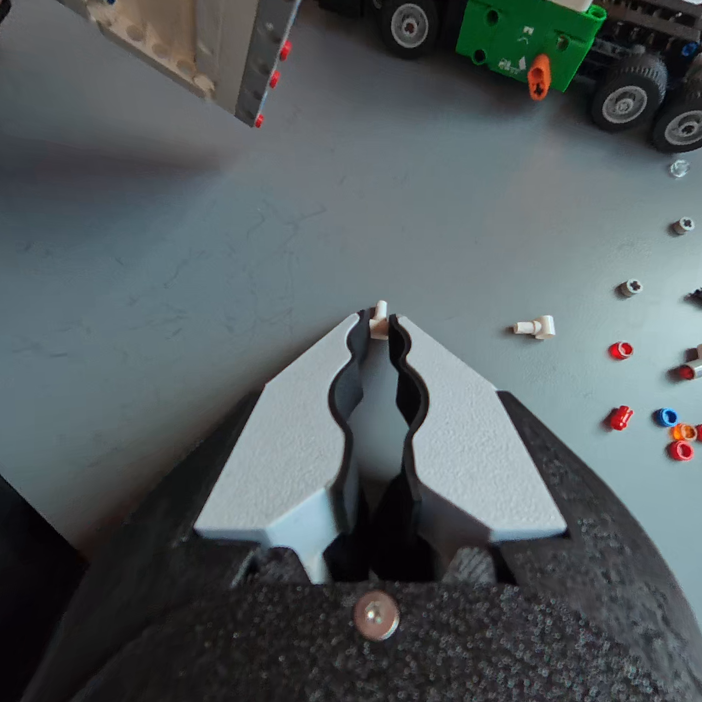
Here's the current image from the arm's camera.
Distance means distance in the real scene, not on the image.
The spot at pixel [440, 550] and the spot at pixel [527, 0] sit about 20.7 cm from each other.
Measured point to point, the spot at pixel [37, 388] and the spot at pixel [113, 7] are 13.0 cm apart.
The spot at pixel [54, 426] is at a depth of 14.3 cm.
